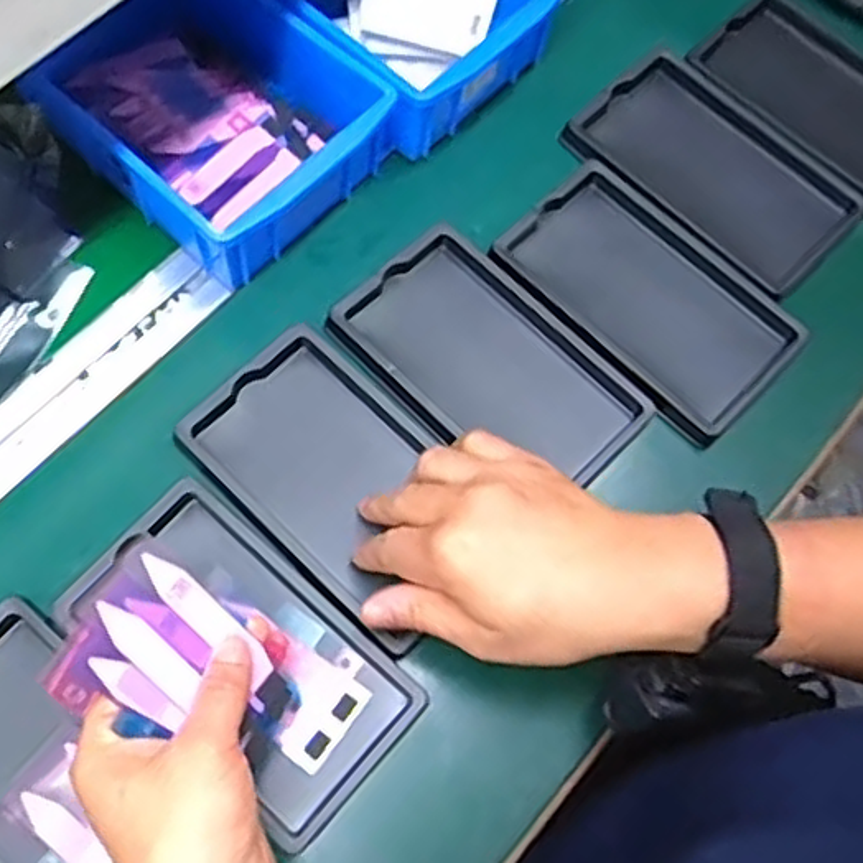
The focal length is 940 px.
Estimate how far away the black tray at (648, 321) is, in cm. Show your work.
Opposite edges: (546, 197), (758, 394)
True span ~ 16.3 cm
Span in pixels = sqrt((758 - 546)**2 + (394 - 197)**2) = 289 px
Depth = focal length * true span / span in pixels = 940 * 16.3 / 289 = 53.0 cm
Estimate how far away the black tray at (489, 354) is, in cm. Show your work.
Opposite edges: (377, 272), (601, 470)
True span ~ 16.3 cm
Span in pixels = sqrt((601 - 377)**2 + (470 - 272)**2) = 299 px
Depth = focal length * true span / span in pixels = 940 * 16.3 / 299 = 51.2 cm
